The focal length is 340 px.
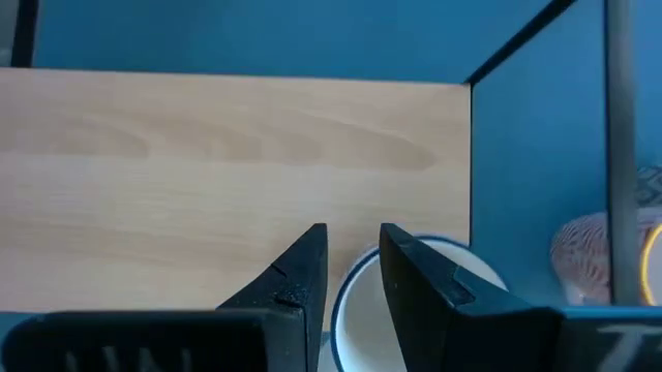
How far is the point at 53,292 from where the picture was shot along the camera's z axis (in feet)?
0.86

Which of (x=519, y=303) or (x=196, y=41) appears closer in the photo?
(x=519, y=303)

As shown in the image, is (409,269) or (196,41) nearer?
(409,269)

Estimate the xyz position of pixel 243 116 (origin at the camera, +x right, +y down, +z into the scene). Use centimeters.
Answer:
(-6.9, -5.7, 27.0)

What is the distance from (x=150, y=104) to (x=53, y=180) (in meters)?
0.10

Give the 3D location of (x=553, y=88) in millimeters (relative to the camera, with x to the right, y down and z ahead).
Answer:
(210, -93, 312)

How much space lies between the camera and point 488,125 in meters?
0.31

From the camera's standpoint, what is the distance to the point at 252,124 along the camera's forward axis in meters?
0.27

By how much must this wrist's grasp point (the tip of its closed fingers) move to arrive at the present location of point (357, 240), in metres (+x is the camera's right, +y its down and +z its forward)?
(0.011, 0.022, 0.150)

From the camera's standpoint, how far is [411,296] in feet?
0.26

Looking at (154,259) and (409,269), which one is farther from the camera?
(154,259)

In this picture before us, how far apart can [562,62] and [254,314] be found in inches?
15.06

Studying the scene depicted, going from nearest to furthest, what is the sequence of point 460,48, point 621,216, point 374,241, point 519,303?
point 519,303
point 621,216
point 374,241
point 460,48

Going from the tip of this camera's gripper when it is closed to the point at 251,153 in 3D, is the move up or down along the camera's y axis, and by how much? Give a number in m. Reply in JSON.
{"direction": "up", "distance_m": 0.045}

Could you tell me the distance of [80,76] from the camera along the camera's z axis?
27.8cm

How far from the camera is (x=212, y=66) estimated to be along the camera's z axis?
0.32m

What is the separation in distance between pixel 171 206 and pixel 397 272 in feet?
0.74

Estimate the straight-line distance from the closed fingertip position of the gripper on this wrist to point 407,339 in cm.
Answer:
3.3

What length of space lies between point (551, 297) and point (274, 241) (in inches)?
9.81

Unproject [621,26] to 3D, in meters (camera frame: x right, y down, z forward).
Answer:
(0.114, -0.063, 0.130)

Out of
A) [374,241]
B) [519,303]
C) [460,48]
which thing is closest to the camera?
[519,303]

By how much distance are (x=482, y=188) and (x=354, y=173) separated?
0.421ft

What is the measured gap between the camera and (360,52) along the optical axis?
0.32 meters

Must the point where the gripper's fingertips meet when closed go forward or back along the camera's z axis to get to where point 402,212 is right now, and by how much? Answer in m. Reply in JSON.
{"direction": "forward", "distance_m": 0.152}

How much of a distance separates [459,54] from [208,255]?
0.29 meters

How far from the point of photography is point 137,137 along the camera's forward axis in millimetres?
270

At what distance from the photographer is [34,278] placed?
0.26m
